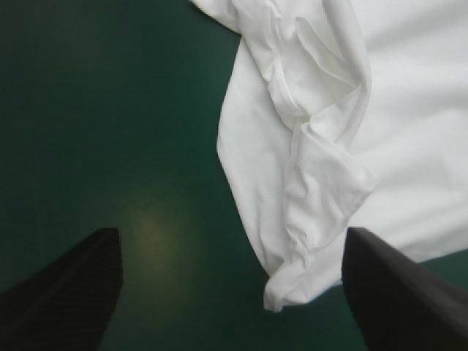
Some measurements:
**how far do I still have to push forward to be even with the white T-shirt near (344, 123)
(A) 9.2 inches (B) 6.5 inches (C) 12.9 inches (D) 4.6 inches**
B

**Checking alignment with the white T-shirt near (344, 123): does the arm go left or right?
(A) left (B) right**
B

